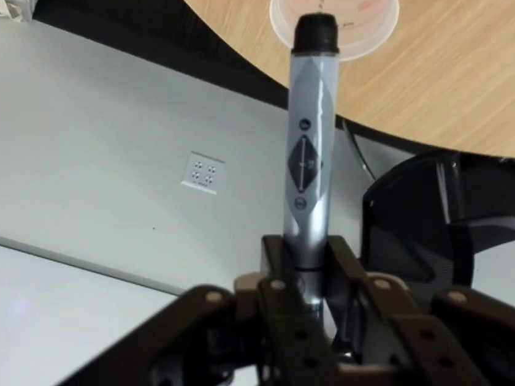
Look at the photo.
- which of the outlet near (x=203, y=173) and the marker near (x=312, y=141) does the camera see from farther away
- the outlet
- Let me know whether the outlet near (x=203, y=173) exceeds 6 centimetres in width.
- yes
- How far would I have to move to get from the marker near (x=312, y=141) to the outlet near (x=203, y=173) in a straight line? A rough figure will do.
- about 1.25 metres
